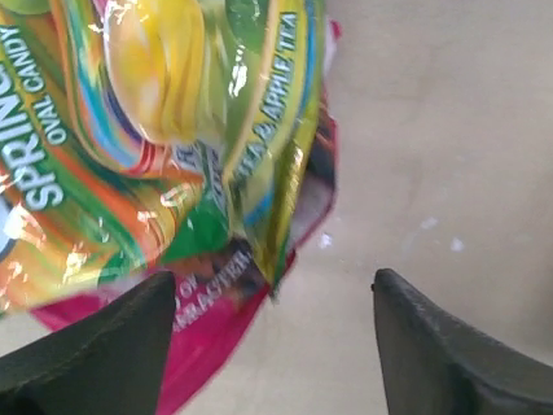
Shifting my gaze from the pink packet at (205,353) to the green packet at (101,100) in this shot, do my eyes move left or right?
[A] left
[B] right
A
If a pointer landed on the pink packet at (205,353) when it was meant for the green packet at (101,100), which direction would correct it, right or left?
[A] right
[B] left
B
